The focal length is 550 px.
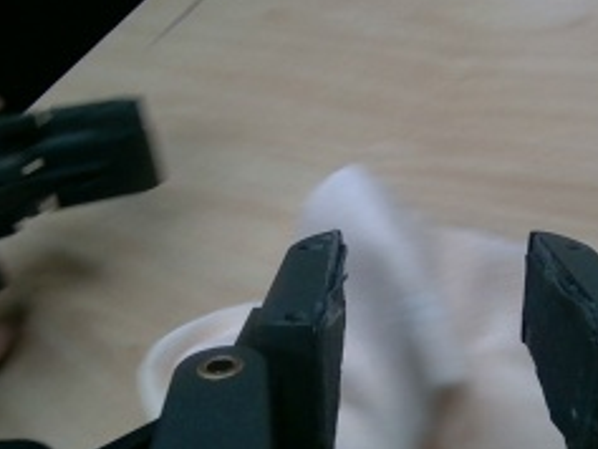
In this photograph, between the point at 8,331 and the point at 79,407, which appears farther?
the point at 8,331

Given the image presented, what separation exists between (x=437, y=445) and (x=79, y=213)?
24.7 cm

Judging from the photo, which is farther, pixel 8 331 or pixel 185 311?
pixel 8 331

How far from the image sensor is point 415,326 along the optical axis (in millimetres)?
176

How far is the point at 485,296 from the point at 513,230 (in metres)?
0.029

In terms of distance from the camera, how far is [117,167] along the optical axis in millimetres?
258

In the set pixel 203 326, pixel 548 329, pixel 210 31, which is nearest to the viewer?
pixel 548 329

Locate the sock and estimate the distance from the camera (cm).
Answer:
(389, 324), 18.0 cm

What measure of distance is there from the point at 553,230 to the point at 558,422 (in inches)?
4.54

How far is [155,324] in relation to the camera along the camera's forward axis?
0.801 ft

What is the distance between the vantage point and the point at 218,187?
11.23 inches

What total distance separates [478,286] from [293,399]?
0.405 ft

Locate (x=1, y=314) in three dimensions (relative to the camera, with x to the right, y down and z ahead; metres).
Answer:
(-0.146, 0.045, 0.300)

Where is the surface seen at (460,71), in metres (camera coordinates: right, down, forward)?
(0.078, -0.074, 0.258)

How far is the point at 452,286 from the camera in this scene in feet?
0.612

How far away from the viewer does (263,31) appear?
0.372 m

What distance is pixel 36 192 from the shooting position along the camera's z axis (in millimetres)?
249

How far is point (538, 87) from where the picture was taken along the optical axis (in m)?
0.228
